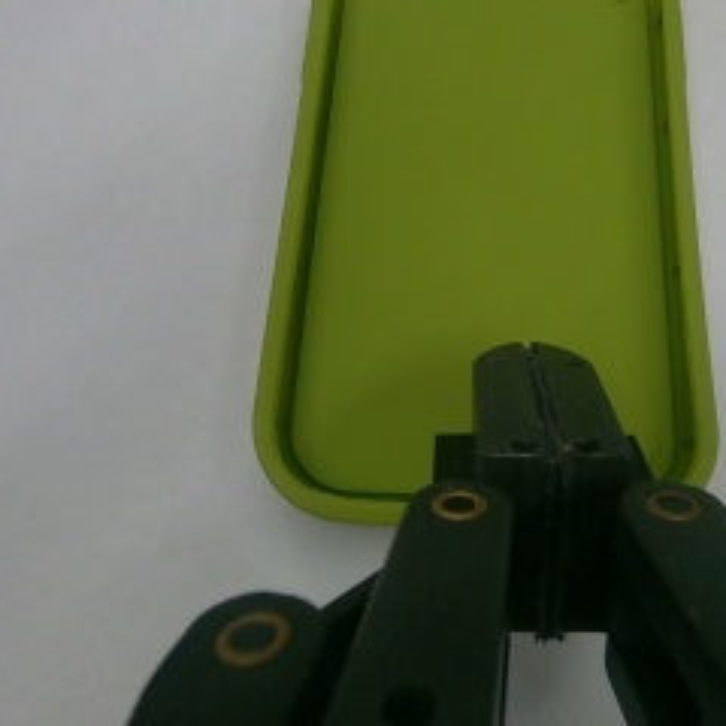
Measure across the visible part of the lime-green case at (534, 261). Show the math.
Physical size ≈ 7.8 cm
Opposite edges: (276, 261), (697, 261)
Apparent size = 697 - 276 = 421 px
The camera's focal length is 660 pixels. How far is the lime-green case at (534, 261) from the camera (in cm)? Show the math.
Distance from the camera = focal length · physical size / apparent size = 660 · 7.8 / 421 = 12.2 cm
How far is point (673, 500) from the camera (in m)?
0.067
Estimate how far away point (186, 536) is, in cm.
11.1
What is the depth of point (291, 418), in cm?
11.4
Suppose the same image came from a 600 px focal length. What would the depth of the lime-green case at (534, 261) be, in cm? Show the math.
Distance from the camera = focal length · physical size / apparent size = 600 · 7.8 / 421 = 11.1 cm
